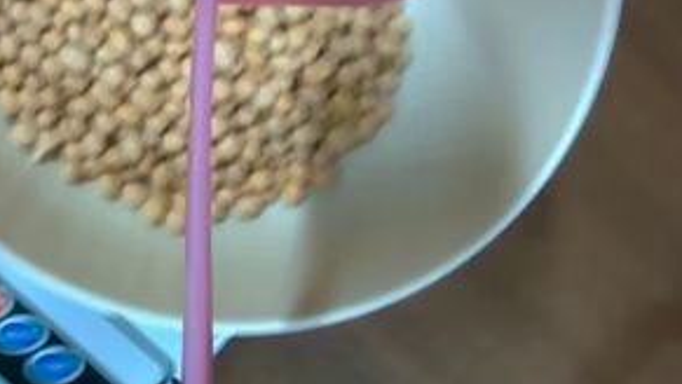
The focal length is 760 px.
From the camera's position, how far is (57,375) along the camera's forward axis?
221 mm

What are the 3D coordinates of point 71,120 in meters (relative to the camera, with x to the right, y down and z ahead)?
(-0.070, -0.019, 0.190)

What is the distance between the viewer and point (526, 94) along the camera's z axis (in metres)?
0.189

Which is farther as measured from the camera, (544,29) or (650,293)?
(650,293)

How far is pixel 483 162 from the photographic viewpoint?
0.188 m

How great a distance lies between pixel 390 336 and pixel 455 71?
0.336ft

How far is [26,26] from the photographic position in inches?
7.11

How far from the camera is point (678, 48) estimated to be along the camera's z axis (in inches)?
12.04

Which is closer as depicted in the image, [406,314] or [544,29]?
[544,29]

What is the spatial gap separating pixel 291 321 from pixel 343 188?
0.211ft

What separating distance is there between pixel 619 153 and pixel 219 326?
196 millimetres

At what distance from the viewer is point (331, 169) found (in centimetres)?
21.6

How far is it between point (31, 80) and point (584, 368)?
0.217 m

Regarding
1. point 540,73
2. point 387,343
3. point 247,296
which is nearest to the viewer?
point 247,296

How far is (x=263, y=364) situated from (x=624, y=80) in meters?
0.167

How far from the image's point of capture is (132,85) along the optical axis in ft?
0.623

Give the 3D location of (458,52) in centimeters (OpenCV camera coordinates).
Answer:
(3.1, -3.8, 21.4)

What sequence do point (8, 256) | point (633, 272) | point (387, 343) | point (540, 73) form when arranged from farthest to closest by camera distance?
point (633, 272) → point (387, 343) → point (540, 73) → point (8, 256)

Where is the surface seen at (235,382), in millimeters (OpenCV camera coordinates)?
(-36, 64, 256)

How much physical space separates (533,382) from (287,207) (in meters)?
0.128

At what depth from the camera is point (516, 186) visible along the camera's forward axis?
175 millimetres

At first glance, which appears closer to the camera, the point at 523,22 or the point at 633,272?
the point at 523,22

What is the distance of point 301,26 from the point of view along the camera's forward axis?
8.10 inches
